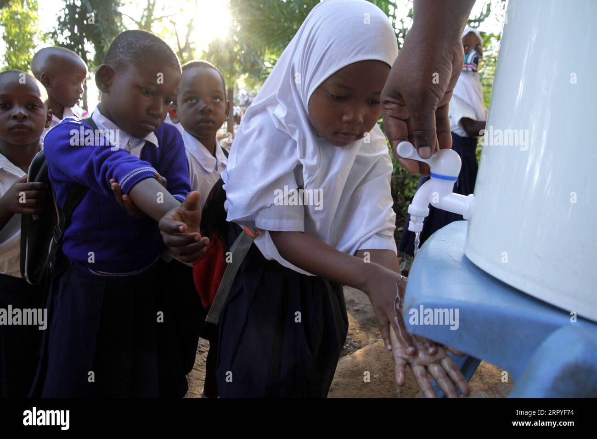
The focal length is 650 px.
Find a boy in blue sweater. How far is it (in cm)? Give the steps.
Position in the image: (113, 239)
Opposite edges: (104, 395), (137, 30)
Apparent size = √((137 − 104)² + (395 − 30)²) = 366 px
Actual size ≈ 75.5 cm
Distance from the camera = focal length × actual size / apparent size = 650 × 75.5 / 366 = 134.1 cm
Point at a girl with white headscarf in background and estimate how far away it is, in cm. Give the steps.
Position in the image: (461, 135)
Opposite edges: (412, 254), (481, 35)
Apparent size = √((481 − 412)² + (254 − 35)²) = 230 px
Actual size ≈ 85.6 cm
Distance from the camera = focal length × actual size / apparent size = 650 × 85.6 / 230 = 241.9 cm
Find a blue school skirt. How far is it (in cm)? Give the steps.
Position in the image: (279, 331)
Opposite edges: (276, 261), (279, 396)
Apparent size = √((279 − 276)² + (396 − 261)²) = 135 px
Actual size ≈ 26.3 cm
Distance from the camera = focal length × actual size / apparent size = 650 × 26.3 / 135 = 126.6 cm
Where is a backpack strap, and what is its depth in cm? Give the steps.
Position in the image: (67, 211)
Opposite edges: (51, 274), (92, 119)
Apparent size = √((92 − 51)² + (274 − 119)²) = 160 px
Actual size ≈ 32.6 cm
Distance from the camera = focal length × actual size / apparent size = 650 × 32.6 / 160 = 132.4 cm
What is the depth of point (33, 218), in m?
1.366
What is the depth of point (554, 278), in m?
0.751
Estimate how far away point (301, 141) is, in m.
1.175
